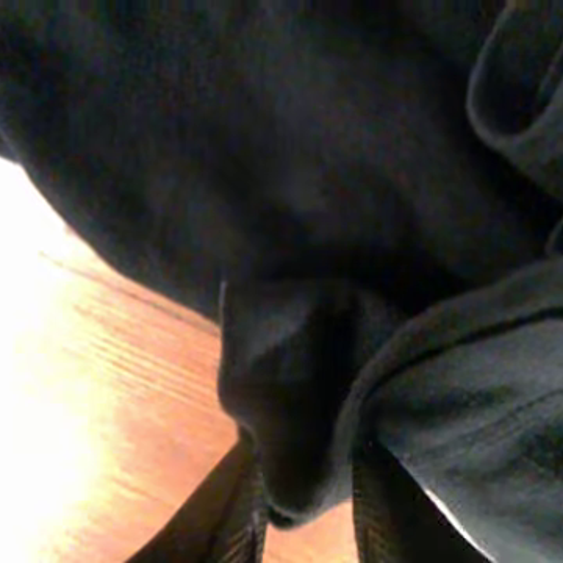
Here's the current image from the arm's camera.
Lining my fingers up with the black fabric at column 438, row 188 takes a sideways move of 2.3 cm to the right.
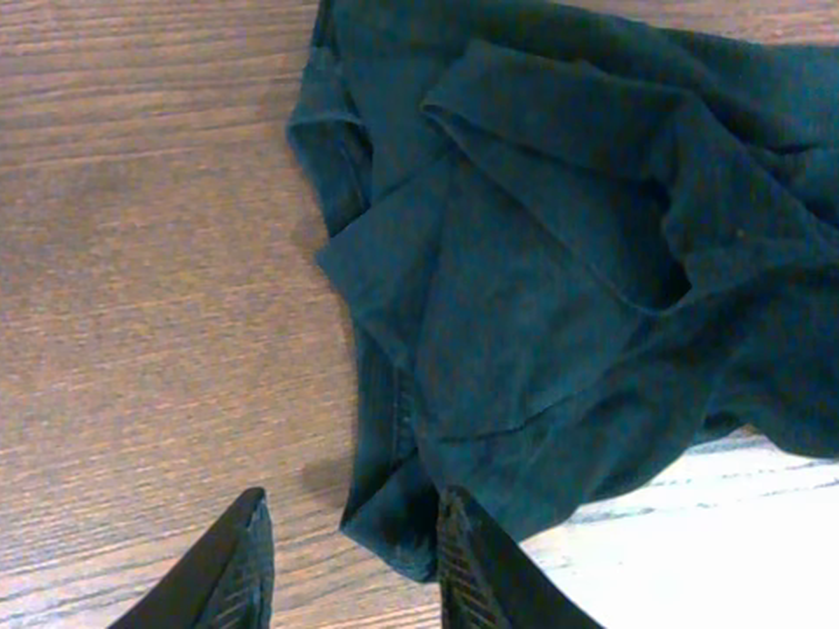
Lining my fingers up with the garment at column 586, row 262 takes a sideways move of 8.1 cm to the right.
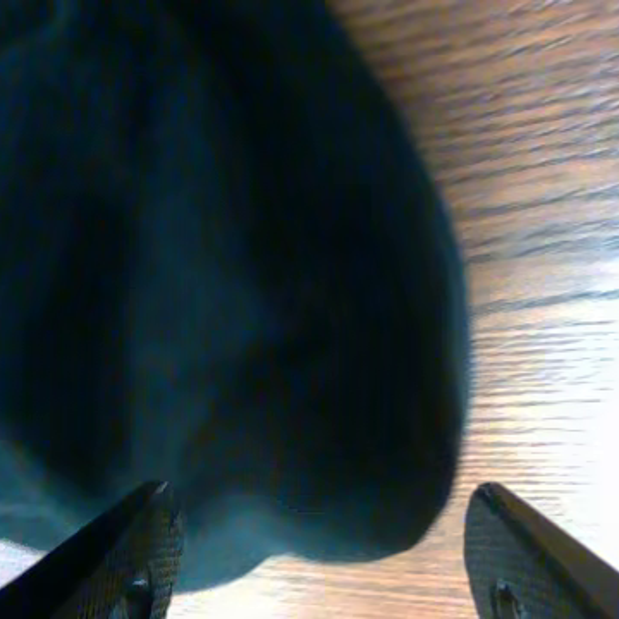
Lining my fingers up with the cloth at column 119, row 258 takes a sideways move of 4.0 cm to the left.
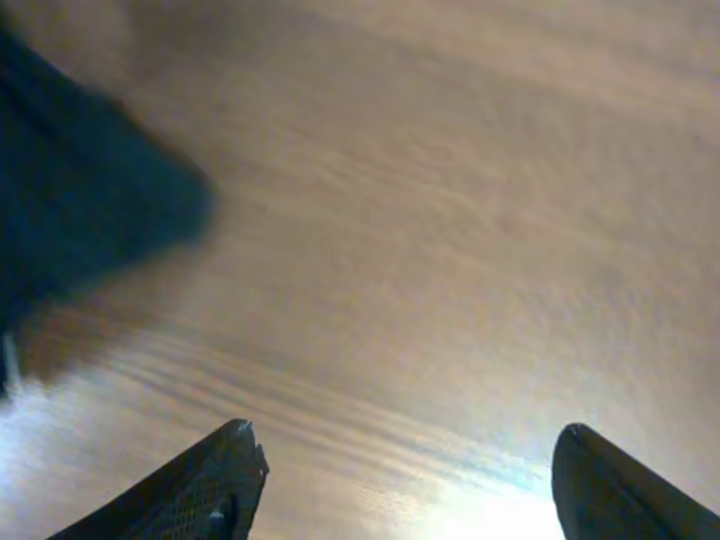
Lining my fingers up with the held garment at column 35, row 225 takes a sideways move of 24.3 cm to the left.
